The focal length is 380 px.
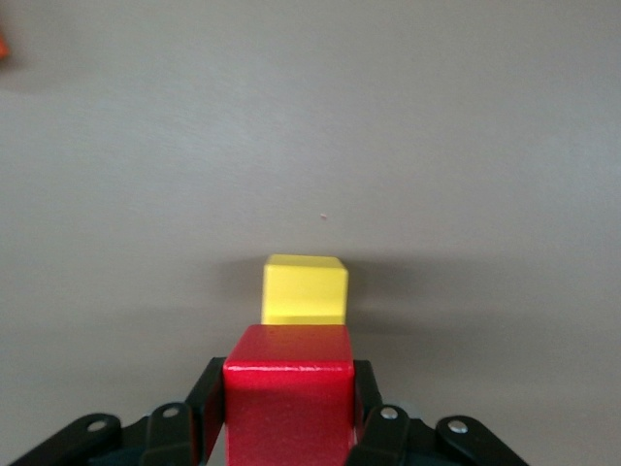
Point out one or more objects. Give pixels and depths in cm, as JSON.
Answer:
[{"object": "yellow cube", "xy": [305, 287], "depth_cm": 23.4}, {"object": "red block", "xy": [289, 387], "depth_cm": 14.2}]

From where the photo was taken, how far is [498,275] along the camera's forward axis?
29.0cm

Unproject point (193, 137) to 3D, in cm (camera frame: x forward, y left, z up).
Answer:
(26.4, 8.4, 7.0)

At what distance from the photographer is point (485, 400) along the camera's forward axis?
303mm

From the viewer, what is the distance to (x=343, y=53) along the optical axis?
0.263 m

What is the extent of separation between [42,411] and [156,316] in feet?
0.374

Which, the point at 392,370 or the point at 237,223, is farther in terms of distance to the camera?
the point at 392,370

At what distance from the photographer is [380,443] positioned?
0.098m

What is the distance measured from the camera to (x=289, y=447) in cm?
14.4

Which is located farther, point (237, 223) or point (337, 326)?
point (237, 223)

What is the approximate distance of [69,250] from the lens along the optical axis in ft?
0.883

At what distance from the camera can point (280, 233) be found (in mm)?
276

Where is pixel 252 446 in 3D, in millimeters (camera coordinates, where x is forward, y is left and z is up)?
(144, 23, -81)

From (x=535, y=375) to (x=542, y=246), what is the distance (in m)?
0.106

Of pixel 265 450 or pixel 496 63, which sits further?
pixel 496 63

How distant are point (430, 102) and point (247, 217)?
15.6cm

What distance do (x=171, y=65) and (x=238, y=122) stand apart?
0.059 metres

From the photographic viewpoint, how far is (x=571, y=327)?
30.0 cm
